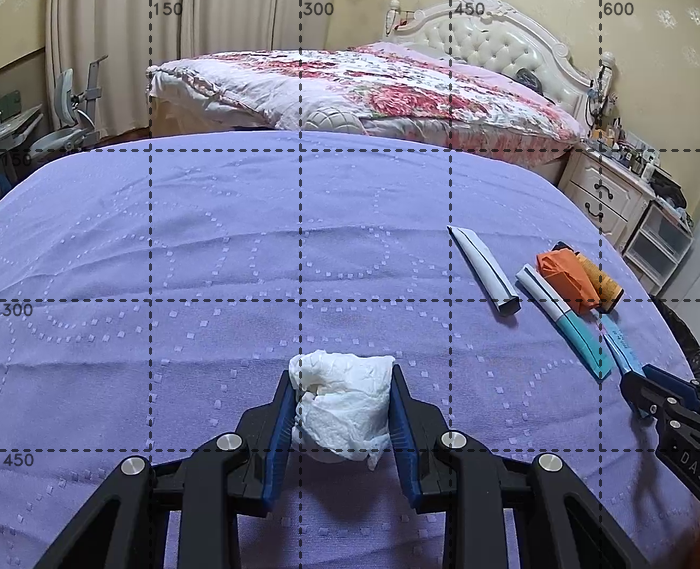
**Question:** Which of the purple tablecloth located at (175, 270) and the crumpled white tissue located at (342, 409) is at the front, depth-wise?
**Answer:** The crumpled white tissue.

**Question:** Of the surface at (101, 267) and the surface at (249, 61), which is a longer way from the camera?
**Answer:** The surface at (249, 61).

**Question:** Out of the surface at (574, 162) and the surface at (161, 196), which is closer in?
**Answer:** The surface at (161, 196).

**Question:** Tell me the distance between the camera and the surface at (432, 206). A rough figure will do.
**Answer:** Around 269 millimeters.

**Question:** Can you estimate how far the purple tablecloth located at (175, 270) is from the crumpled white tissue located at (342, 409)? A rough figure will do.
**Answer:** Around 138 millimeters.

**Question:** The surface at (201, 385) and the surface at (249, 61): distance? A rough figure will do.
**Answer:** Around 1210 millimeters.

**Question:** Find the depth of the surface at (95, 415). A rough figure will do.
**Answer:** Around 104 millimeters.

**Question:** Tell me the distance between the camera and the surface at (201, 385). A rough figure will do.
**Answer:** Around 127 millimeters.

